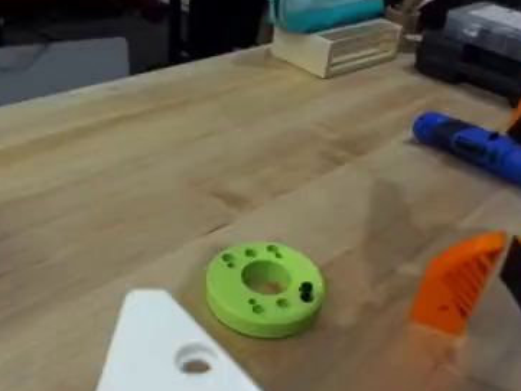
### Range to the lime-green disc seen at x=266, y=284? Answer in millimetres. Return JSON.
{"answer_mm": 410}

### Quick check: width of the lime-green disc seen at x=266, y=284? Answer in millimetres. Return JSON.
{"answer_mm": 86}

